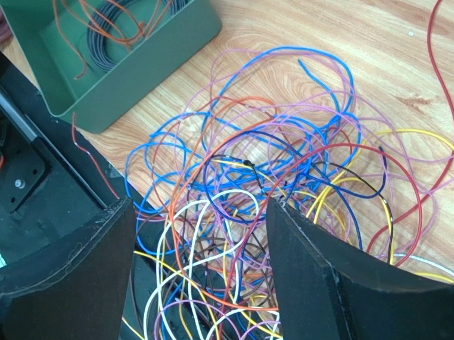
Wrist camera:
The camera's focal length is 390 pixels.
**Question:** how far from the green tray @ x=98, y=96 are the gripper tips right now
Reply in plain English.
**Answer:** The green tray lies roughly 25cm from the fingertips.

